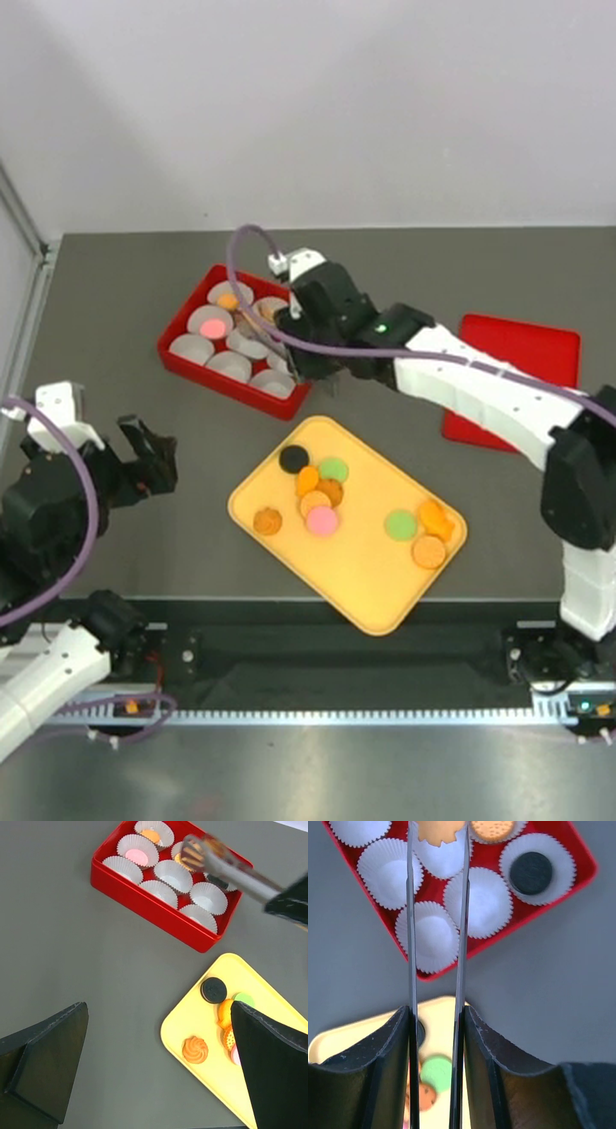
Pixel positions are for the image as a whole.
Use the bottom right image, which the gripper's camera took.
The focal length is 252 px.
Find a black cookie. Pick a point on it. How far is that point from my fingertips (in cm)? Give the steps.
Where the fingertips would meet: pixel (437, 1011), depth: about 14.9 cm
Black cookie: pixel (530, 872), depth: about 27.4 cm
Forward = object depth - fingertip depth = 27.4 - 14.9 = 12.5 cm
Right of the fingertips: about 9.9 cm
Down from the fingertips: about -13.5 cm
Distance = sqrt(forward^2 + right^2 + down^2) = sqrt(12.5^2 + 9.9^2 + (-13.5)^2) = 20.9 cm
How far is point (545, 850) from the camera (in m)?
0.269
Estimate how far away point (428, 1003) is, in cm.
30.1
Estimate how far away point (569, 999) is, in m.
0.293
